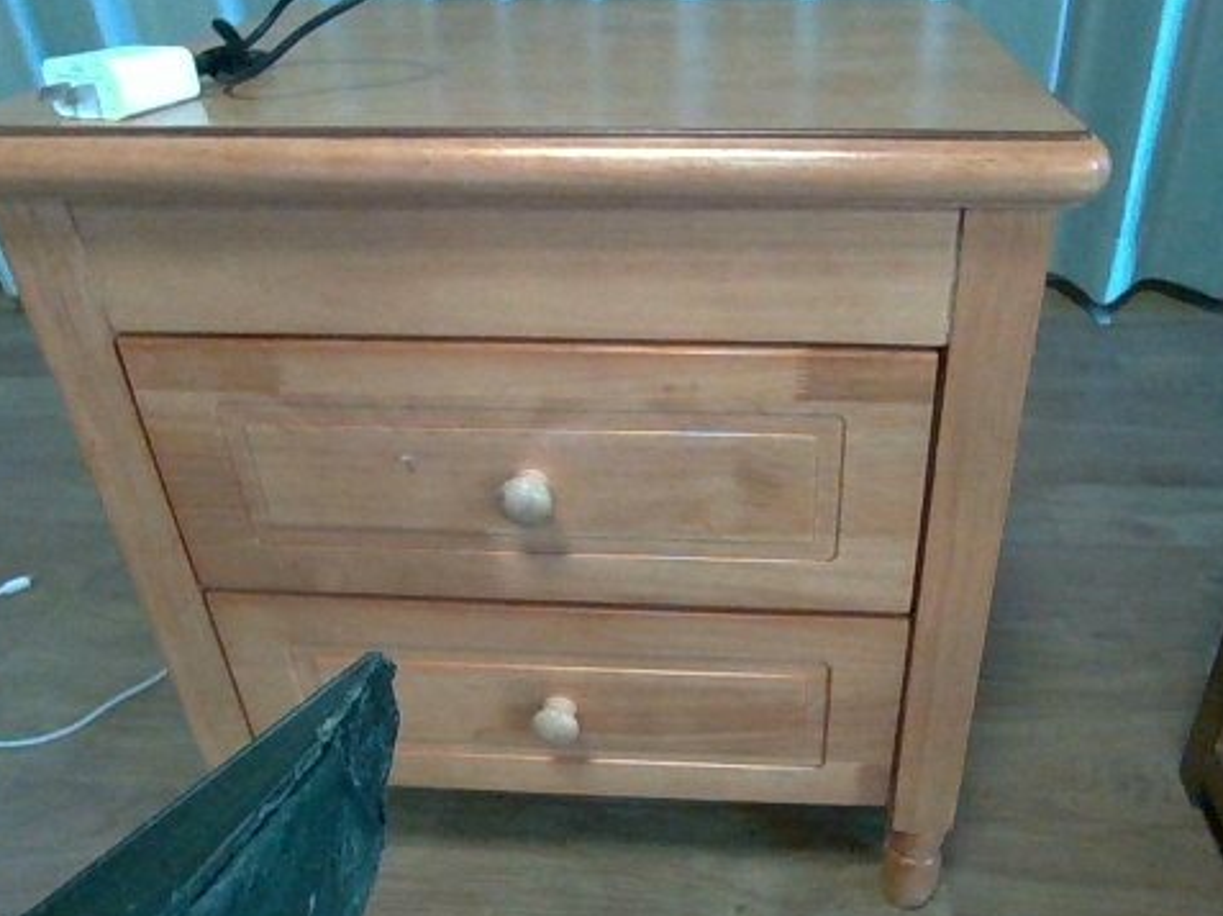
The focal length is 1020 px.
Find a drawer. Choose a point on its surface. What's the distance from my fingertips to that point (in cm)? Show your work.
Where the fingertips would meet: pixel (792, 678), depth ≈ 10.0 cm
Drawer: pixel (690, 704), depth ≈ 55.7 cm
Ahead = object depth - fingertip depth = 55.7 - 10.0 = 45.7 cm
Right of the fingertips ≈ -1.9 cm
Down from the fingertips ≈ 11.7 cm
Total distance = sqrt(ahead^2 + right^2 + down^2) = sqrt(45.7^2 + (-1.9)^2 + 11.7^2) = 47.2 cm
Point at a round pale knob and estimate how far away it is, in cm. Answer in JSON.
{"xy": [560, 717], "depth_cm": 54.8}
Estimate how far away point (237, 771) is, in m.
0.08
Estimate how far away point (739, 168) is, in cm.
39.0
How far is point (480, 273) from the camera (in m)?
0.43
